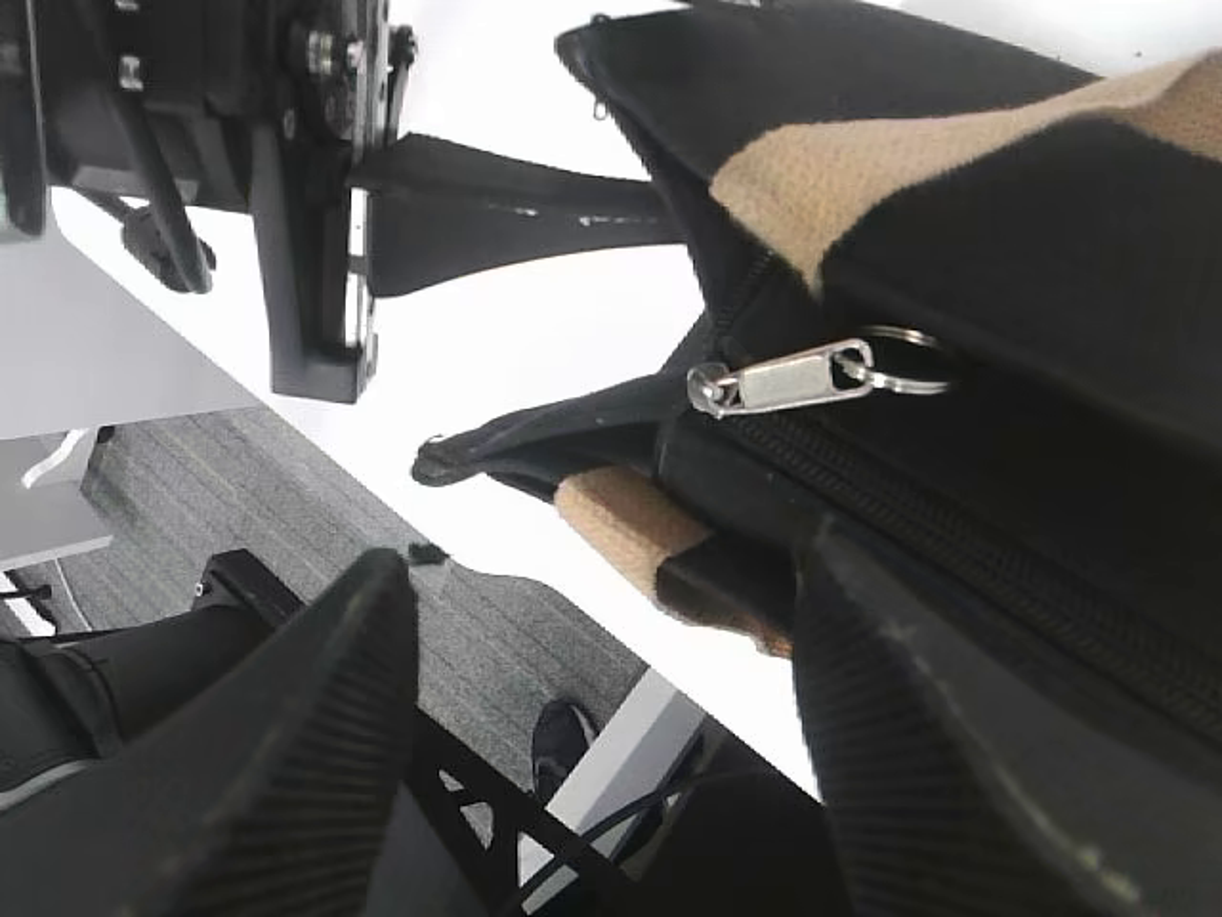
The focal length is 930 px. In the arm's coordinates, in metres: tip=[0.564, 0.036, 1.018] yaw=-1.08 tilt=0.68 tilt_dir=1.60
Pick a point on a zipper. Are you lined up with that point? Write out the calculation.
Zipper: pixel (919, 522)
Spot straight below the gripper: (783, 530)
Error right in the picture ~ 0.022 m
Error up in the picture ~ 0.004 m
Picture right, in the arm's axes = (cos(yaw), sin(yaw)) = (cos(-1.08), sin(-1.08)) = (0.471, -0.882)
Picture up, in the arm's axes = (-sin(yaw), cos(yaw)) = (0.882, 0.471)
Move = error right * picture right + error up * picture up = 0.022 * (0.471, -0.882) + 0.004 * (0.882, 0.471) = (0.014, -0.018) m
Goal = tip + move = (0.564, 0.036) + (0.014, -0.018) = (0.578, 0.018) m
Length of the move = sqrt(0.014**2 + (-0.018)**2) = 0.023 m
Lined up (within 0.02 m)? 0.023 >= 0.02, so no
